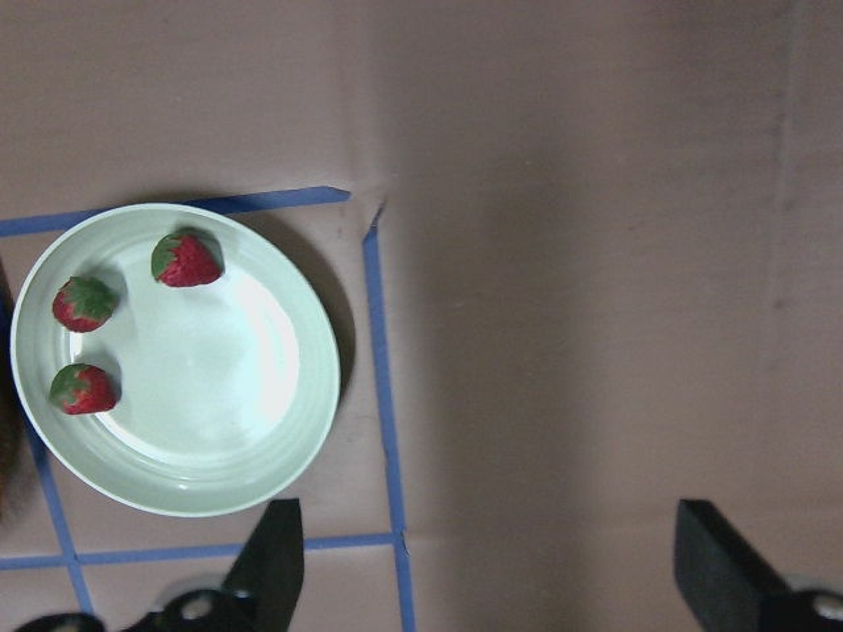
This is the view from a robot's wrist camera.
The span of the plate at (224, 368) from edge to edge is nineteen centimetres.
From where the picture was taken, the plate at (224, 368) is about thirty-nine centimetres away.
